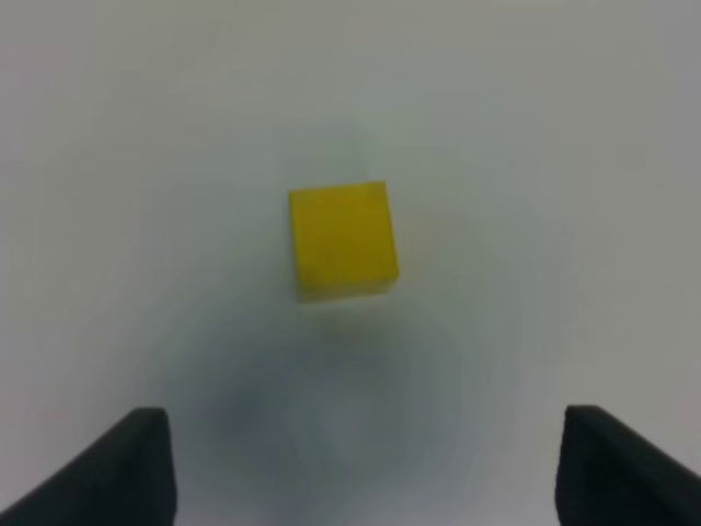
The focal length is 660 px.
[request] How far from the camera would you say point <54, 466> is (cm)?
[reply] The camera is 29 cm from point <54, 466>.
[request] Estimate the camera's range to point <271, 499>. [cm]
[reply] Depth: 29 cm.
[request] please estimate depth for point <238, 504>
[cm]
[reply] Roughly 29 cm.
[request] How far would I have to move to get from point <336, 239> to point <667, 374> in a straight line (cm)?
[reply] approx 17 cm
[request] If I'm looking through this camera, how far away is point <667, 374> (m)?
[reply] It's about 0.31 m away.
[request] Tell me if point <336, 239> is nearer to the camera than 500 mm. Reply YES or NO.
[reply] YES.
